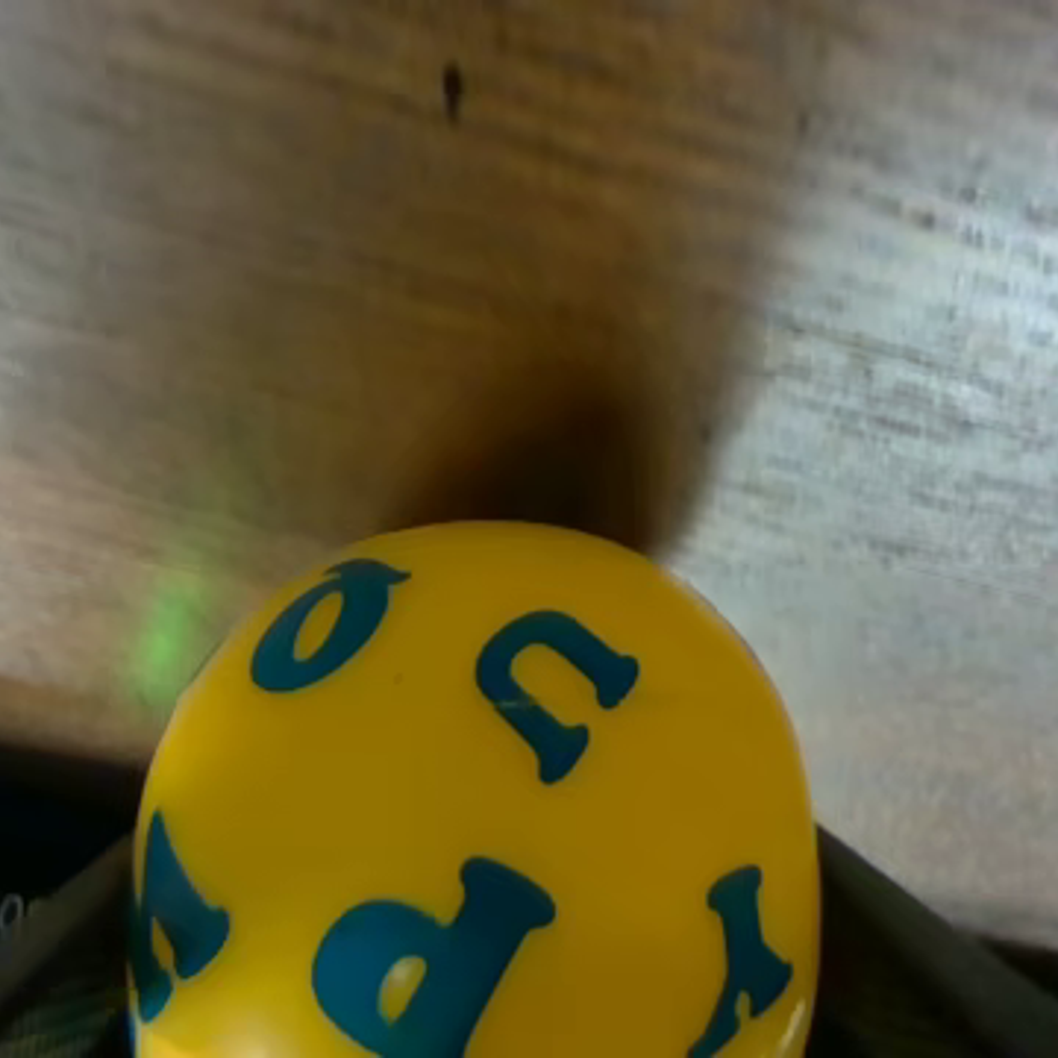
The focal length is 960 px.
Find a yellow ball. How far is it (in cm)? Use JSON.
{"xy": [477, 833], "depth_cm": 6.6}
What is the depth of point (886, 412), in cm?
8.7
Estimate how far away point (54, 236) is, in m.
0.078
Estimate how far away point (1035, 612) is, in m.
0.109
